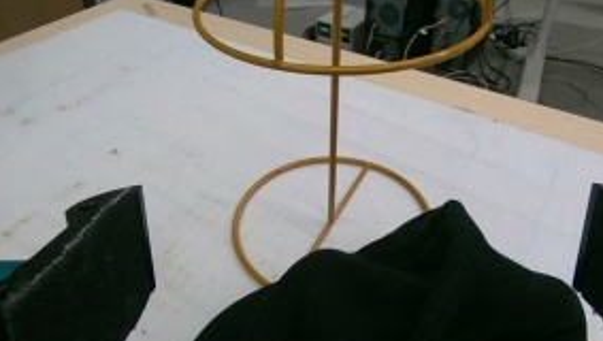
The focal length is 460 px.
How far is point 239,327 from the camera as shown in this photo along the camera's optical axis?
0.286m

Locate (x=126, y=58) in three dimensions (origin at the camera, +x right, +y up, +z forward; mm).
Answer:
(-226, 145, 610)

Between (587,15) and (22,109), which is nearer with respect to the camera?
(22,109)

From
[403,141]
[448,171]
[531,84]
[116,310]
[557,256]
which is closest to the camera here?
[116,310]

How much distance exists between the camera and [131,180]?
0.422m

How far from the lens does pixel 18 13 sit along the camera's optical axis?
1.899 metres

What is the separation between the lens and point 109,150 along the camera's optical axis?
0.459 meters

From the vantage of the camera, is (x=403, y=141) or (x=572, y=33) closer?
(x=403, y=141)

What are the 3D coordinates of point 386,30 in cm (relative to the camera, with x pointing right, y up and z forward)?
(31.6, 51.5, 172.0)

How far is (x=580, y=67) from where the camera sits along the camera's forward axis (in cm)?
187.4

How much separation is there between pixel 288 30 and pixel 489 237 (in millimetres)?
2042

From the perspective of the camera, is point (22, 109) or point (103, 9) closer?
point (22, 109)

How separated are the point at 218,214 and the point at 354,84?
0.243 meters

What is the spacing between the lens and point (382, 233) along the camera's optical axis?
0.359 meters

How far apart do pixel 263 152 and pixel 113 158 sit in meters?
0.143

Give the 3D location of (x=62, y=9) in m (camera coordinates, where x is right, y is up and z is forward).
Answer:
(-1.017, 0.686, 2.013)

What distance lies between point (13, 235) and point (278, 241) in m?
0.214

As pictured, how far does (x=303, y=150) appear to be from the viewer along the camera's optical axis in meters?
0.447

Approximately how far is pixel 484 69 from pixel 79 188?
1.803 m

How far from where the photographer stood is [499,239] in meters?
0.352

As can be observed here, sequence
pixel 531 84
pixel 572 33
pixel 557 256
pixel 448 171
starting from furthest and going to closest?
pixel 572 33 > pixel 531 84 > pixel 448 171 > pixel 557 256

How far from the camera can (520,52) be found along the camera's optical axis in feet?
6.308

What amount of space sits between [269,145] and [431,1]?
4.906 ft
